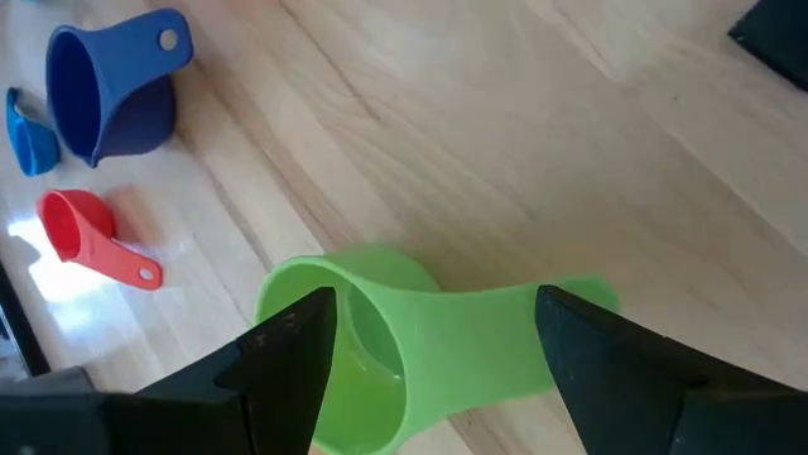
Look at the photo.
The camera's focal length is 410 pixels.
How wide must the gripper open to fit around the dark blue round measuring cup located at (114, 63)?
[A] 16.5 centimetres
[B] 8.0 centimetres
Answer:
B
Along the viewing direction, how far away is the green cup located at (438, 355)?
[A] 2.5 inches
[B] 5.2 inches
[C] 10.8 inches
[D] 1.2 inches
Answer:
B
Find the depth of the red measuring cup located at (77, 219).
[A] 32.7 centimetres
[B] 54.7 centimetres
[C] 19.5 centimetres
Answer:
A
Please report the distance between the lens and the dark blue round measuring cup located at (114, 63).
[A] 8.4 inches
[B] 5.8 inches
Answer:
A
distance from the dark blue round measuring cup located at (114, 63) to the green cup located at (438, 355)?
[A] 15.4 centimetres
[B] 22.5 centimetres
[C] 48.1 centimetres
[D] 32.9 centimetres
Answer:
B
